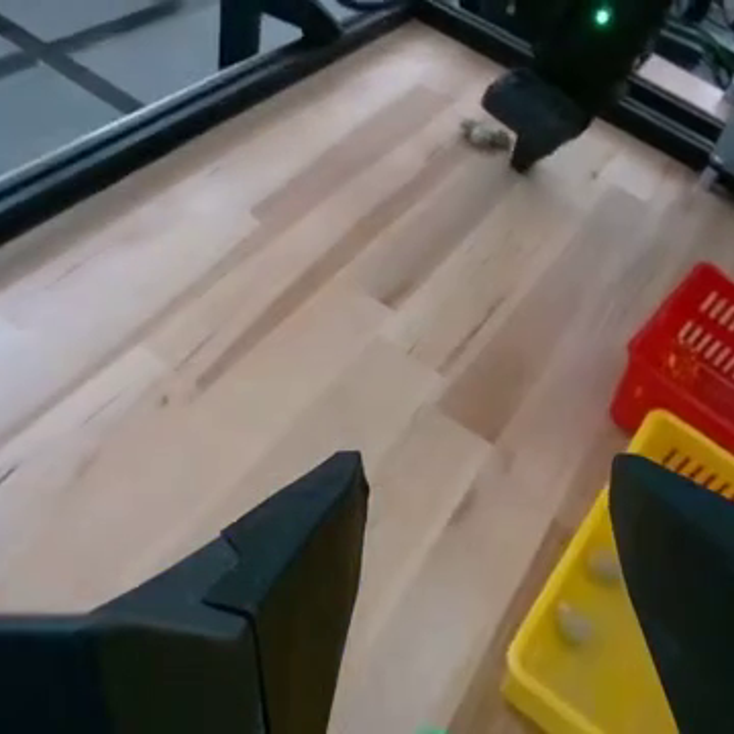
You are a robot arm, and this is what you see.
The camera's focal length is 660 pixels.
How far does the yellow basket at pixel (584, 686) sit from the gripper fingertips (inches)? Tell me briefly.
roughly 8.6 in
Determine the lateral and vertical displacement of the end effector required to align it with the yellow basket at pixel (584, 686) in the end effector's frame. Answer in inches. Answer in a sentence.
Move 2.1 in to the right and 6.7 in down.
